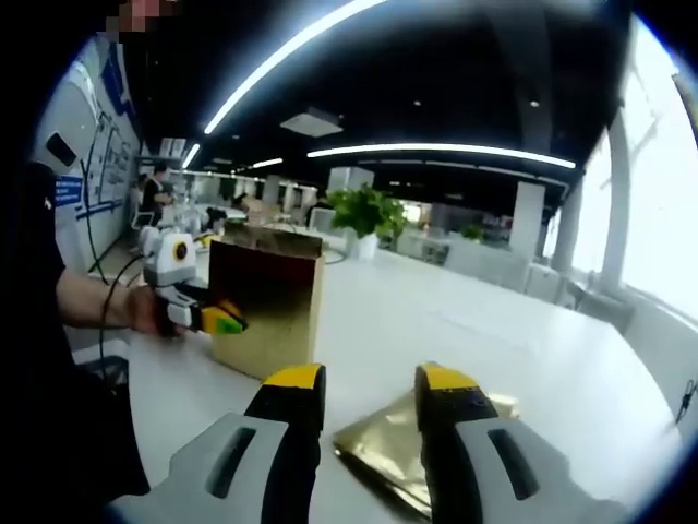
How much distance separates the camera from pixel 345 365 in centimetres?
29.1

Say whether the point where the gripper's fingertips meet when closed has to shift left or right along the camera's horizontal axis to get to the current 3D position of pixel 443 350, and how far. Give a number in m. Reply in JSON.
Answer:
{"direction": "right", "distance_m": 0.121}

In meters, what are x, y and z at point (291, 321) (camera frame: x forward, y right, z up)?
(0.202, -0.069, -0.055)

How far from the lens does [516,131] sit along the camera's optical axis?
2.600 m

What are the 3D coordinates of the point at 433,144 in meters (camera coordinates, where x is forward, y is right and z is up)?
(3.878, 1.275, 2.248)

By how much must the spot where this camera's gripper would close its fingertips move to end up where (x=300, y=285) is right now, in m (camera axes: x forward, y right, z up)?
(0.066, -0.068, 0.036)

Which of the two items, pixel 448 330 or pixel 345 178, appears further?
pixel 345 178

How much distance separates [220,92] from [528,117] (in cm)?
465.5

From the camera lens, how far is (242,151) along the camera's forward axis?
4.877 m

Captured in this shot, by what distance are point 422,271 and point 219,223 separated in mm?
902

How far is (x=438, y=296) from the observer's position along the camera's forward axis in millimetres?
677

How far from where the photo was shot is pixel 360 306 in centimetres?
50.9

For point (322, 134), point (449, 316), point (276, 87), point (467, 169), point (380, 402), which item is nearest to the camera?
point (380, 402)

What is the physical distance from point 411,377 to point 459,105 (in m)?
3.462

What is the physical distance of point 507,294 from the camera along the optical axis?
2.745 ft

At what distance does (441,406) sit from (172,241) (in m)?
0.315

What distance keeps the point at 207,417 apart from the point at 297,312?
0.482ft

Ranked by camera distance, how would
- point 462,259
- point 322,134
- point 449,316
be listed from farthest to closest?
point 322,134 > point 462,259 > point 449,316

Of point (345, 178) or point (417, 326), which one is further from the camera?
point (345, 178)

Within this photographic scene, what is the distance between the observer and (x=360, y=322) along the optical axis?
42.8 centimetres

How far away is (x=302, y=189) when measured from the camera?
17.562 feet

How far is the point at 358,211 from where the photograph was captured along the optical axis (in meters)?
0.928

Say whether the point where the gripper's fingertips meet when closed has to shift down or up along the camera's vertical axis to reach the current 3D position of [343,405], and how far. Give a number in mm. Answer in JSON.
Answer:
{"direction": "down", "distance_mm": 101}

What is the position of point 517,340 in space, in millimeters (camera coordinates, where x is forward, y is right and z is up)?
(426, 345, -177)

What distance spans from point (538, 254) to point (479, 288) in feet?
17.214

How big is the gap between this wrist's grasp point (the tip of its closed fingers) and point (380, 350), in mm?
230

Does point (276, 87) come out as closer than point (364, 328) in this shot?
No
